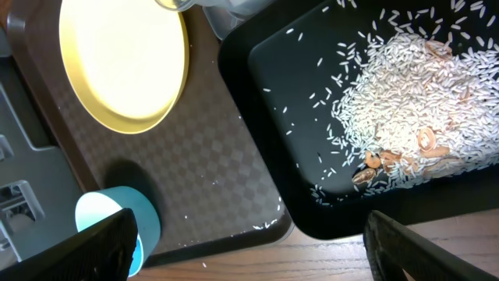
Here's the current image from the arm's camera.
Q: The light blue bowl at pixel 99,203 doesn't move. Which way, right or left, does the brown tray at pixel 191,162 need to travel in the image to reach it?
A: Left
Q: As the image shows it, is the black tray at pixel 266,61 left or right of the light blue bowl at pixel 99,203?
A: Right
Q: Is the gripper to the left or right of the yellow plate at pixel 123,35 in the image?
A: Right
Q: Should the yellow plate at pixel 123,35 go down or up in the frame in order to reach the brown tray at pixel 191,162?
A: Down
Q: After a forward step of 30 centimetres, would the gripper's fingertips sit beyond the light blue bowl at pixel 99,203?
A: Yes
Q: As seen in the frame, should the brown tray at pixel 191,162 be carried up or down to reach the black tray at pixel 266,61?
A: Up
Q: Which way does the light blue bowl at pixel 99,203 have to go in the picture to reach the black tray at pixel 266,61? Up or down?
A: Up
